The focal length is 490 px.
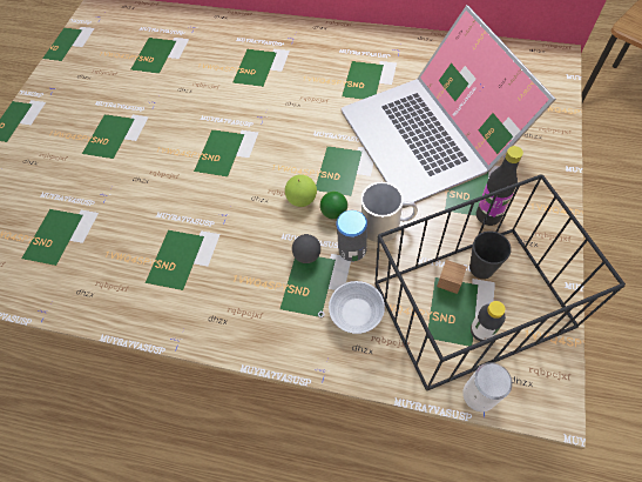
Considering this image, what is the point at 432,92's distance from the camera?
1.348 meters

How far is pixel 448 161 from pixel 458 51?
0.291 meters

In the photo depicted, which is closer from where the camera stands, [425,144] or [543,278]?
[543,278]

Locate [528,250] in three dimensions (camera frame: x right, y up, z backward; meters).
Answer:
(0.471, -0.023, -1.109)

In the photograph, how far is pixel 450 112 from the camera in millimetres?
1304

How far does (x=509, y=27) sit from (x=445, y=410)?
3.631 ft

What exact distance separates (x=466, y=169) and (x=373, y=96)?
0.339 metres

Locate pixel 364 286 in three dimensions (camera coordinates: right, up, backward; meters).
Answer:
(0.095, -0.099, -1.074)

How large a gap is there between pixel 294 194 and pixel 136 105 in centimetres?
60.0

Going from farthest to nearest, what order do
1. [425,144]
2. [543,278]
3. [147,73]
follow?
[147,73] → [425,144] → [543,278]

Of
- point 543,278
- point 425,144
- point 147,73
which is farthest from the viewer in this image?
point 147,73

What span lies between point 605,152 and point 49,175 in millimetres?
2353

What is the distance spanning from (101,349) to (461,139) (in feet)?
5.442

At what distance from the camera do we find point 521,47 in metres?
1.440

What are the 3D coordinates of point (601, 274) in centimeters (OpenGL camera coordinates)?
(118.9, -14.2, -206.6)

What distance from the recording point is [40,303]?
114.0 centimetres

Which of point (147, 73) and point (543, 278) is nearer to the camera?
point (543, 278)

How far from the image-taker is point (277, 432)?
1850 millimetres

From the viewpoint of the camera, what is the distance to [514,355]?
1004mm

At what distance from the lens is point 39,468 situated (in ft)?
6.068

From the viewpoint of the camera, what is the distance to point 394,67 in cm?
143.5

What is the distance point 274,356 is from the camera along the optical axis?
104.0 cm
